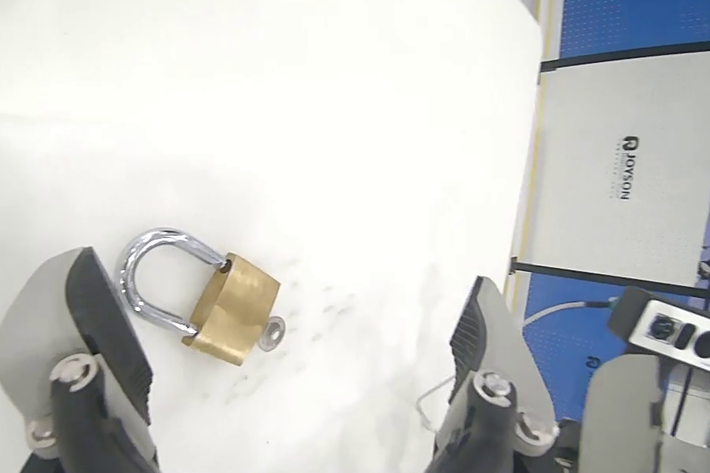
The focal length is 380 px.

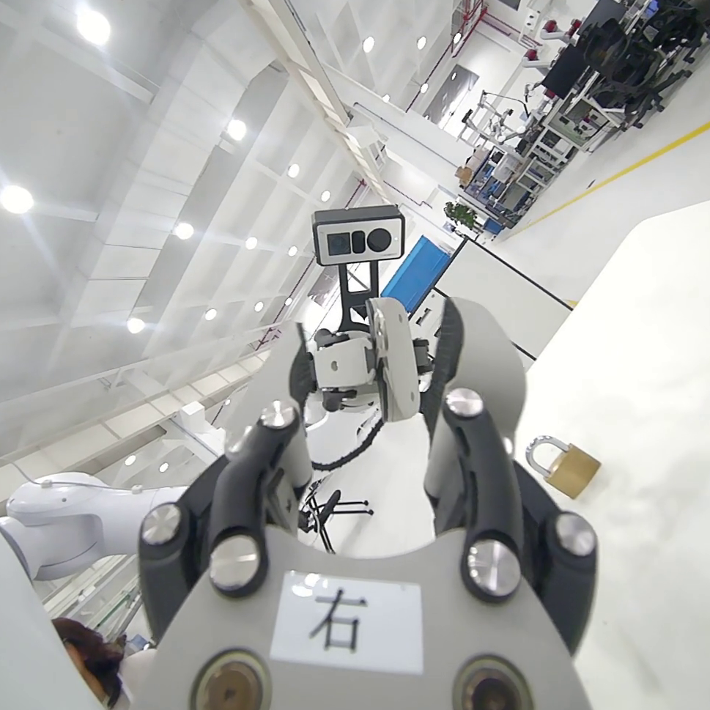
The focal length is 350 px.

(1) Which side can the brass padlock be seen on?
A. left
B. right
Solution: B
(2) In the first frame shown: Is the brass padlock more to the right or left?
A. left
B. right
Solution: A
